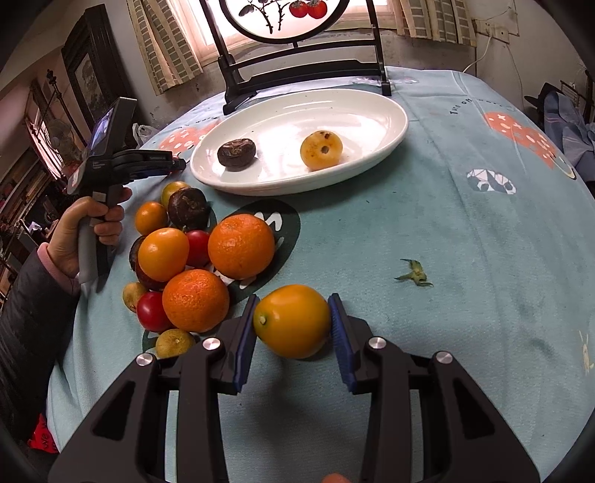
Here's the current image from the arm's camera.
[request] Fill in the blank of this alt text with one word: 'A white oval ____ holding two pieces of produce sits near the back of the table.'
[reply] Plate
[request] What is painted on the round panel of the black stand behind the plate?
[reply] Red fruits and dark leaves
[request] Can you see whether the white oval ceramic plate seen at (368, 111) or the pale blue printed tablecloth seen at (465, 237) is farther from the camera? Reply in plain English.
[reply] Between the white oval ceramic plate seen at (368, 111) and the pale blue printed tablecloth seen at (465, 237), the one lying at greater depth is the white oval ceramic plate.
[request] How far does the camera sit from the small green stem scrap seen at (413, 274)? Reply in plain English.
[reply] From where the picture was taken, the small green stem scrap seen at (413, 274) is about 4.9 in away.
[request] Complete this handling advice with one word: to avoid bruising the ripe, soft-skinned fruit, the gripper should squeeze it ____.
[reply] Gently
